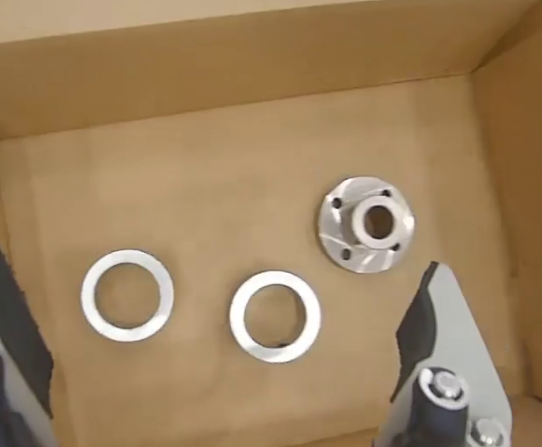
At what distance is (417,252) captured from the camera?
26.3 centimetres

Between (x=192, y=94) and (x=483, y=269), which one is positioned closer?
(x=192, y=94)

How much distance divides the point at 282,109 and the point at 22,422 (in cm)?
22.1

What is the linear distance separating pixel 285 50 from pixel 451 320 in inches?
6.50

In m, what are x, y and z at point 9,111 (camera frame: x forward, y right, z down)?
(0.202, -0.135, -0.059)

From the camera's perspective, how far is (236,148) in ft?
0.815

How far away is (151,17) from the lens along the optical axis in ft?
0.608

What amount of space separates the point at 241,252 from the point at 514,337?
174 millimetres

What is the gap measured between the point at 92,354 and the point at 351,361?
14.9 cm

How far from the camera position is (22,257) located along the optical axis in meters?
0.217

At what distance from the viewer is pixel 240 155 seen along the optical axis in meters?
0.248

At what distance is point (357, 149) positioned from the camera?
0.263 m

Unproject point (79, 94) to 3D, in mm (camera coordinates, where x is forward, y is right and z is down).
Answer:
(206, -98, -67)

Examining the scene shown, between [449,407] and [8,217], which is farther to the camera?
[8,217]

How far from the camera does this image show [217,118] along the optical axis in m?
0.247

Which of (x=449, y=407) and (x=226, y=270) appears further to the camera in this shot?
(x=226, y=270)

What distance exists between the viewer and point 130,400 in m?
0.221

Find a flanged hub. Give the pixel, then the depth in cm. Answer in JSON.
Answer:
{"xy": [362, 224], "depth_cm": 23.4}
